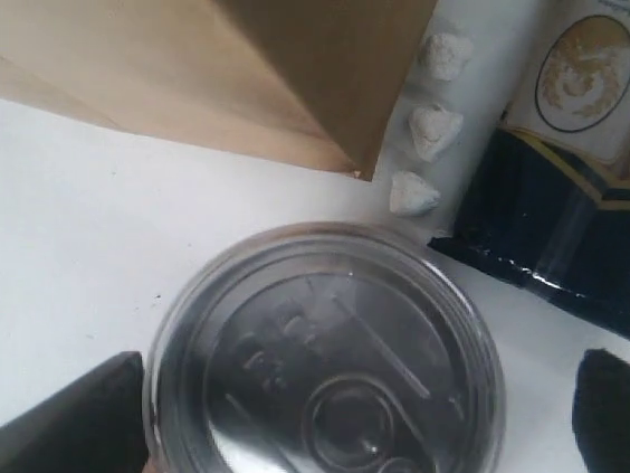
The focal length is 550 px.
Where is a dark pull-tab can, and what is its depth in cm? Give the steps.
Location: (323, 391)
Edge pixels: (144, 379), (503, 379)
Apparent size = 503 − 144 = 359 px
True size ≈ 7.5 cm
Distance = focal length × true size / apparent size = 550 × 7.5 / 359 = 11.5 cm
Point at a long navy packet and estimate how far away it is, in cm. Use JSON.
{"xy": [570, 224], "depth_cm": 20.2}
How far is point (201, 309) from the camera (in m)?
0.116
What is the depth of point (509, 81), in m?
0.226
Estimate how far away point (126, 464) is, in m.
0.108
